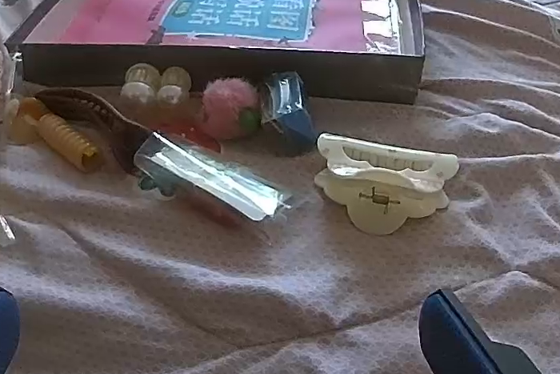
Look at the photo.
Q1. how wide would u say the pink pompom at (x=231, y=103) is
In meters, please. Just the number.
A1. 0.033

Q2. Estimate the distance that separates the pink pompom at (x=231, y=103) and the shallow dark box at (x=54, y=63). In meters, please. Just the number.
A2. 0.148

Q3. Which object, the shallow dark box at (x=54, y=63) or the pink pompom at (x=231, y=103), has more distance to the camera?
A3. shallow dark box

